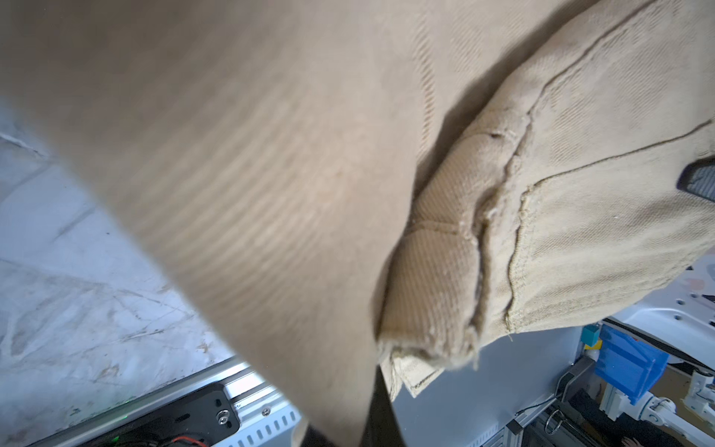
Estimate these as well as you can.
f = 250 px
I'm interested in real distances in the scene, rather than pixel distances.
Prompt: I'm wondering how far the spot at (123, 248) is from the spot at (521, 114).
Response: 28.7 cm

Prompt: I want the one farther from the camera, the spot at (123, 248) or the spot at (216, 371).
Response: The spot at (216, 371)

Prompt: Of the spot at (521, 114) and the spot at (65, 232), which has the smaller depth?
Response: The spot at (521, 114)

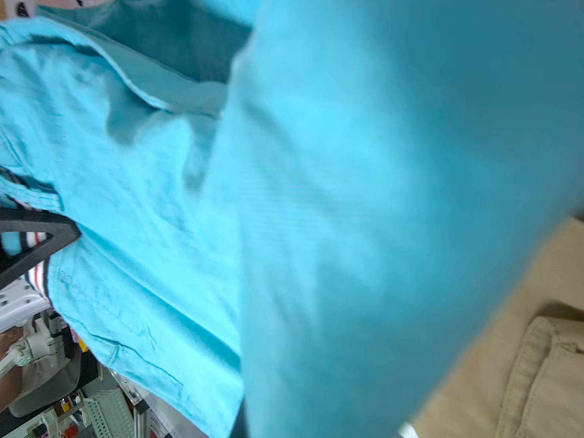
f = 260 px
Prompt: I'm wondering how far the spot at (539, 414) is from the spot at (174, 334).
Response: 27.2 cm

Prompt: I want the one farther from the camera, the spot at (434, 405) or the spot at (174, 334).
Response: The spot at (434, 405)

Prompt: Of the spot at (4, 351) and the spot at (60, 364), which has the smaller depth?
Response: The spot at (4, 351)

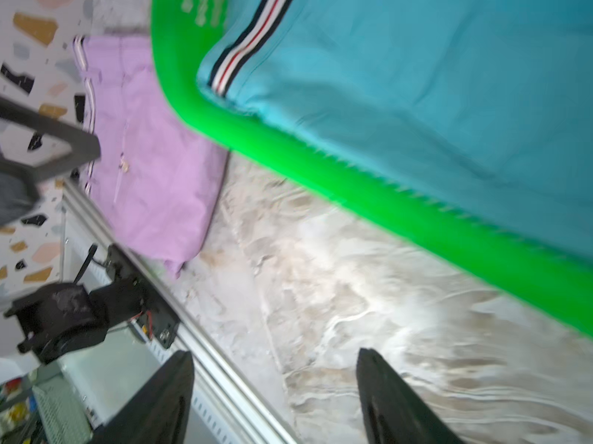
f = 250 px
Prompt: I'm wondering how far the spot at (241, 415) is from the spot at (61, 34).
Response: 63.1 cm

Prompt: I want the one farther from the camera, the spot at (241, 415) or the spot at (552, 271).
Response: The spot at (241, 415)

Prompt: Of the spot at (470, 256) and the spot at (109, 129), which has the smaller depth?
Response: The spot at (470, 256)

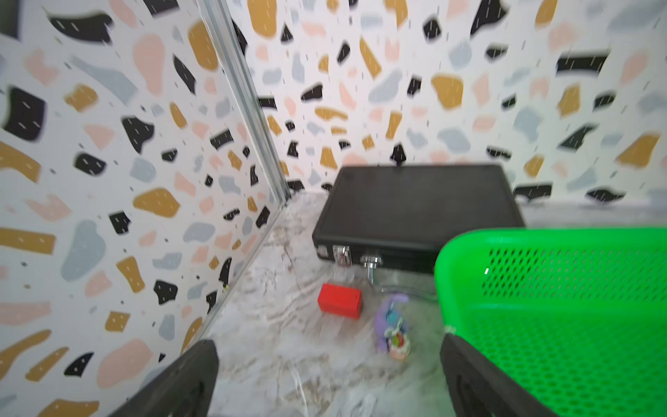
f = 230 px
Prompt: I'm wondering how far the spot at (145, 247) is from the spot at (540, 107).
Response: 63.1 cm

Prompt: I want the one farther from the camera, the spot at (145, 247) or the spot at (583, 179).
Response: The spot at (583, 179)

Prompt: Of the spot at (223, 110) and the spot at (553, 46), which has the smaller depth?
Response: The spot at (553, 46)

